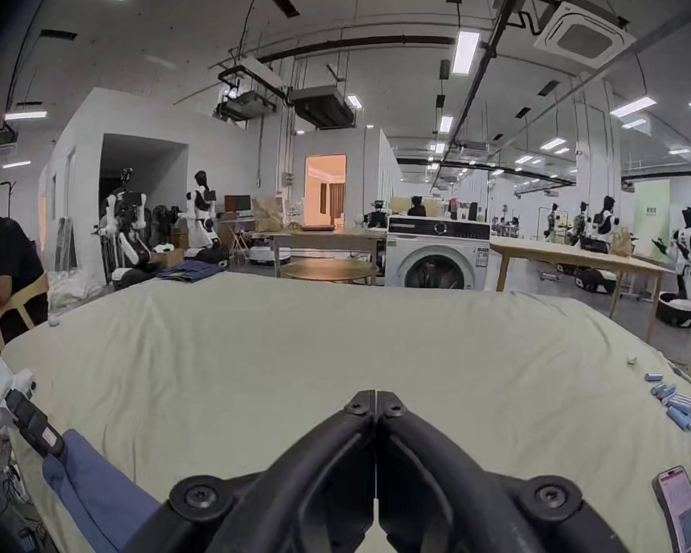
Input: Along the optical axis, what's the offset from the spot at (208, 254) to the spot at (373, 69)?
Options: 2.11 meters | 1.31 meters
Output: 2.11 meters
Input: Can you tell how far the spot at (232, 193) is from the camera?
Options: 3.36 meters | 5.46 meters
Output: 5.46 meters
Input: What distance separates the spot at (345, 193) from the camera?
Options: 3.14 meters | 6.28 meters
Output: 6.28 meters
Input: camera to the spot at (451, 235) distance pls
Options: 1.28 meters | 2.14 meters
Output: 1.28 meters
